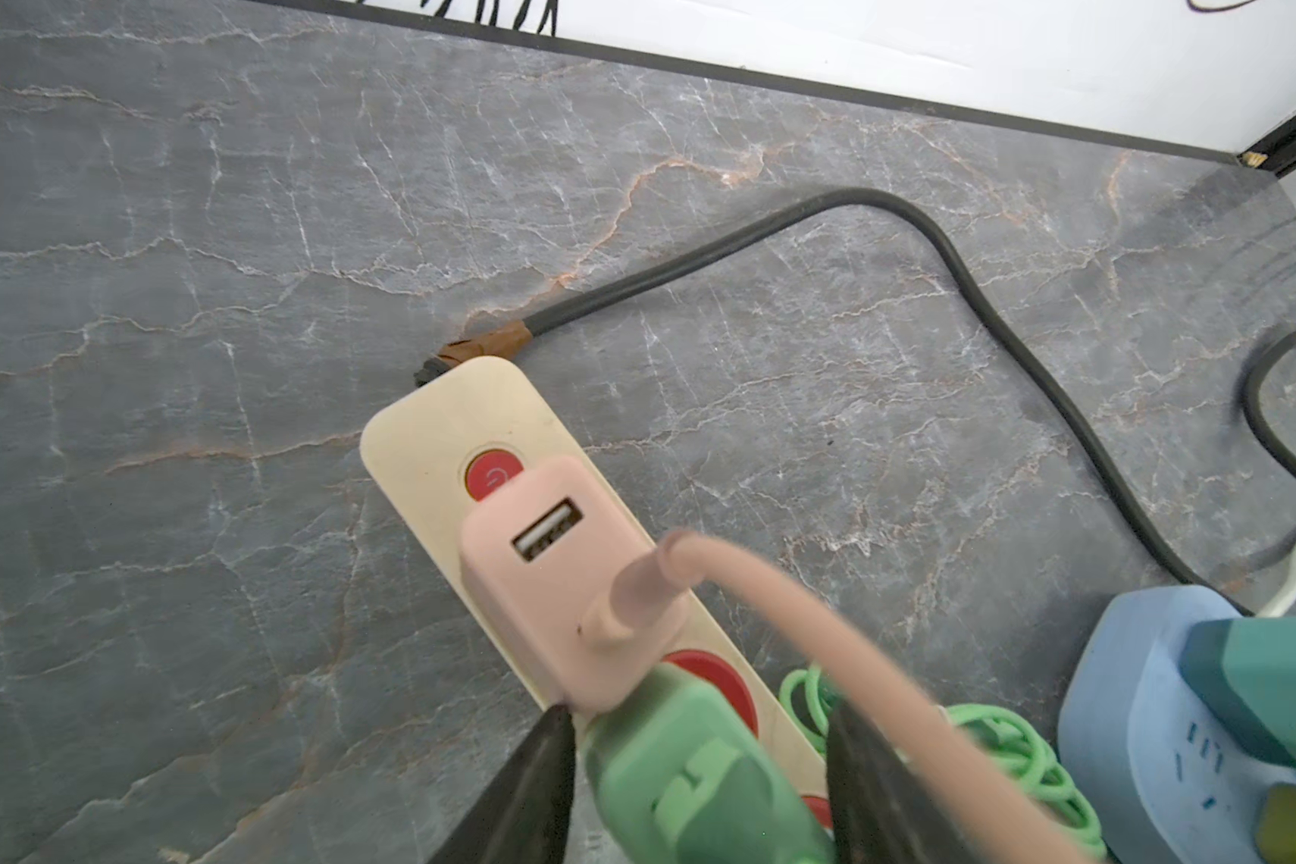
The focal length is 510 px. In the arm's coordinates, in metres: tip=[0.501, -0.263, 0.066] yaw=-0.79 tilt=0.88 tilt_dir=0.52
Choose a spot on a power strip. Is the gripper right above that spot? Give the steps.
Power strip: pixel (444, 429)
Going straight down, the gripper lands at: (702, 720)
Offset right in the image ≈ -0.060 m
Offset up in the image ≈ 0.064 m
Image right, in the arm's axes = (cos(yaw), sin(yaw)) = (cos(-0.79), sin(-0.79)) = (0.704, -0.710)
Image up, in the arm's axes = (-sin(yaw), cos(yaw)) = (0.710, 0.704)
Move = offset right × image right + offset up × image up = -0.060 × (0.704, -0.710) + 0.064 × (0.710, 0.704) = (0.003, 0.088) m
Target = tip + move = (0.501, -0.263) + (0.003, 0.088) = (0.504, -0.175) m
Distance to move = √(0.003² + 0.088²) = 0.088 m
Lined up (within 0.02 m)? 0.088 ≥ 0.02, so no
